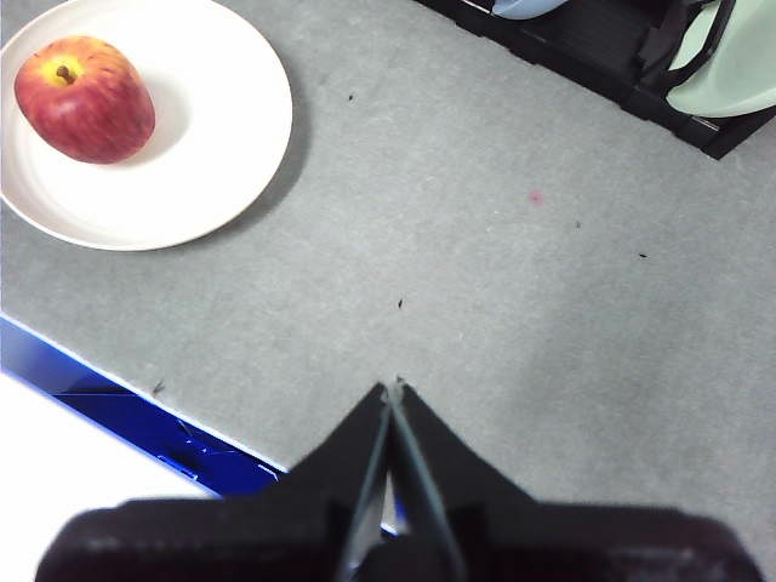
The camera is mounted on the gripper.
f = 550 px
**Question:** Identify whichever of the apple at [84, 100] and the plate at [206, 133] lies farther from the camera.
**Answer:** The plate is deeper.

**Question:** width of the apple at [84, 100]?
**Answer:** Somewhere near 2.6 in.

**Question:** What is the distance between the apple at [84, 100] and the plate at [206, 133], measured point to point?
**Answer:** That's roughly 3.7 in.

